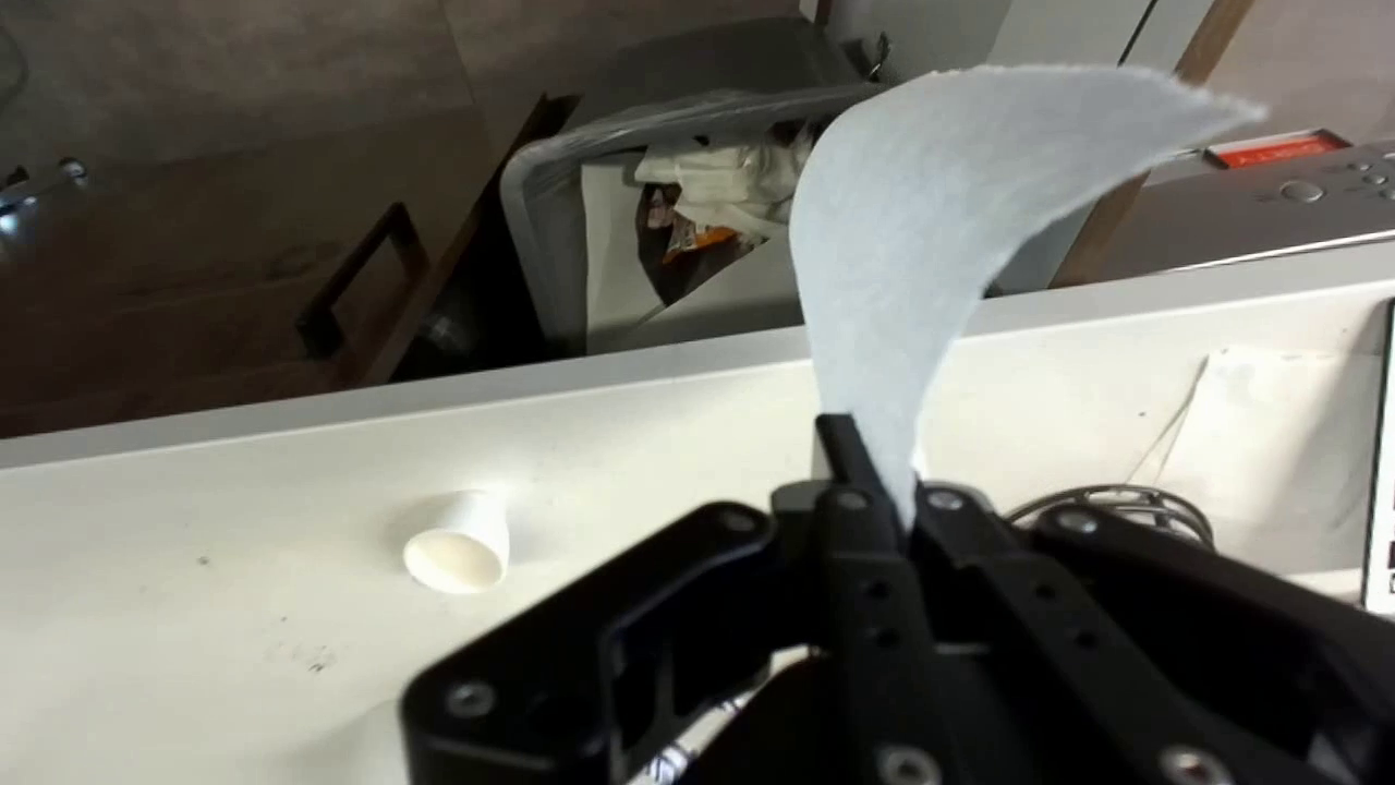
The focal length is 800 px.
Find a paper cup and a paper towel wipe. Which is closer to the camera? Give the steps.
Paper cup: pixel (458, 552), depth ≈ 51.6 cm
Paper towel wipe: pixel (961, 159), depth ≈ 14.7 cm
Comparison: 14.7 < 51.6
Closer: paper towel wipe
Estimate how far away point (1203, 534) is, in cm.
52.2
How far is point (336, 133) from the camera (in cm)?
131.5
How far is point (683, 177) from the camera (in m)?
0.913
